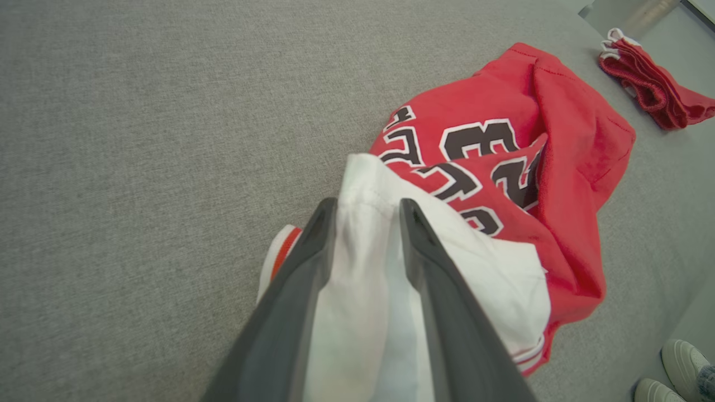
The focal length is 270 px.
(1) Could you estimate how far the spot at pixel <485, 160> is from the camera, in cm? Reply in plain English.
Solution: Somewhere near 14.1 cm.
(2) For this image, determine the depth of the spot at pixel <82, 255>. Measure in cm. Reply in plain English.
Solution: The camera is 12.0 cm from the spot at pixel <82, 255>.
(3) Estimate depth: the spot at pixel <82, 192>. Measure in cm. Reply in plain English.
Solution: Approximately 13.0 cm.
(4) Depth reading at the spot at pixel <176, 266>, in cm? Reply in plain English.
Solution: Depth: 12.8 cm.
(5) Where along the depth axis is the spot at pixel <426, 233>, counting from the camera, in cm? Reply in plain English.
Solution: The camera is 8.6 cm from the spot at pixel <426, 233>.
